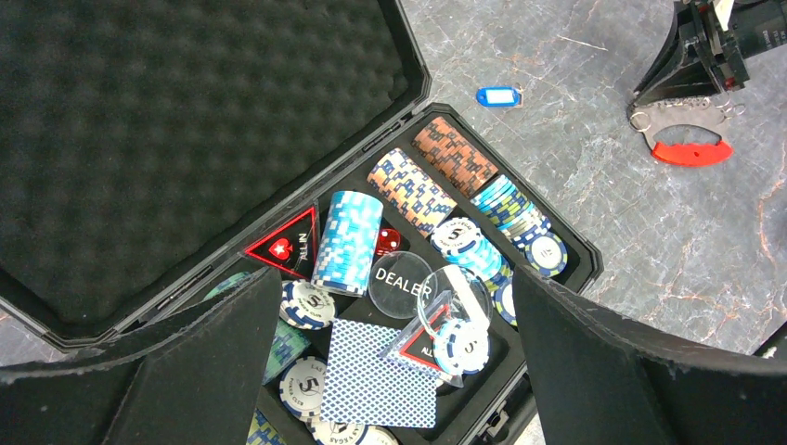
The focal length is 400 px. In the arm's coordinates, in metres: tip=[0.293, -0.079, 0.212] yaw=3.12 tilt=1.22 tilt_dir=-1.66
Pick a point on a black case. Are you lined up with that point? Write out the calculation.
Black case: pixel (198, 113)
Going straight down, the gripper lands at: (361, 317)
Error right in the picture ≈ -0.118 m
Error up in the picture ≈ 0.129 m
Picture right, in the arm's axes = (cos(yaw), sin(yaw)) = (cos(3.12), sin(3.12)) = (-1.000, 0.022)
Picture up, in the arm's axes = (-sin(yaw), cos(yaw)) = (-0.022, -1.000)
Move = error right × picture right + error up × picture up = -0.118 × (-1.000, 0.022) + 0.129 × (-0.022, -1.000) = (0.115, -0.132) m
New position = tip + move = (0.293, -0.079) + (0.115, -0.132) = (0.408, -0.211) m
Distance to move = √(0.115² + (-0.132)²) = 0.175 m
Lined up (within 0.02 m)? 0.175 ≥ 0.02, so no
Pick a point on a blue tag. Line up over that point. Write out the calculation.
Blue tag: pixel (493, 96)
Going straight down, the gripper lands at: (361, 317)
Error right in the picture ≈ 0.142 m
Error up in the picture ≈ 0.242 m
Picture right, in the arm's axes = (cos(yaw), sin(yaw)) = (cos(3.12), sin(3.12)) = (-1.000, 0.022)
Picture up, in the arm's axes = (-sin(yaw), cos(yaw)) = (-0.022, -1.000)
Move = error right × picture right + error up × picture up = 0.142 × (-1.000, 0.022) + 0.242 × (-0.022, -1.000) = (-0.147, -0.239) m
New position = tip + move = (0.293, -0.079) + (-0.147, -0.239) = (0.146, -0.318) m
Distance to move = √((-0.147)² + (-0.239)²) = 0.281 m
Lined up to begin with (within 0.02 m)? 0.281 ≥ 0.02, so no
